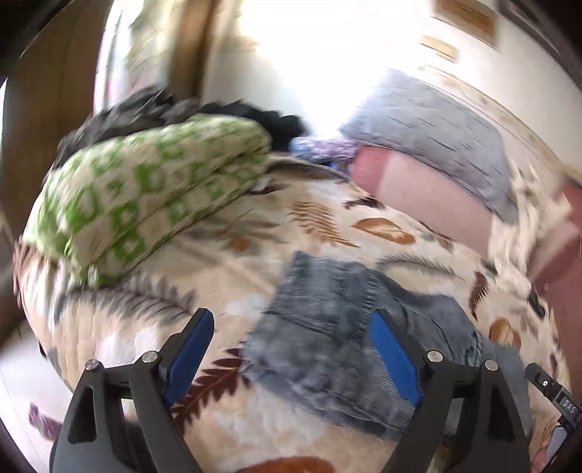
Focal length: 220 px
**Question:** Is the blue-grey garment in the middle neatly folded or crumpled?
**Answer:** Crumpled

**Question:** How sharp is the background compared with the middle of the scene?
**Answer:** The background is noticeably blurrier than the middle of the scene.

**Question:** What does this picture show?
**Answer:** A gripper with blue-tipped fingers is held over a bed strewn with clothes and bedding.

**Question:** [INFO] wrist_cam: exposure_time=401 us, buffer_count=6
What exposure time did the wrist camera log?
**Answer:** The logged exposure time was 401 us.

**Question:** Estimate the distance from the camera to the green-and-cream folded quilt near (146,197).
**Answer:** ~21.9 centimetres.

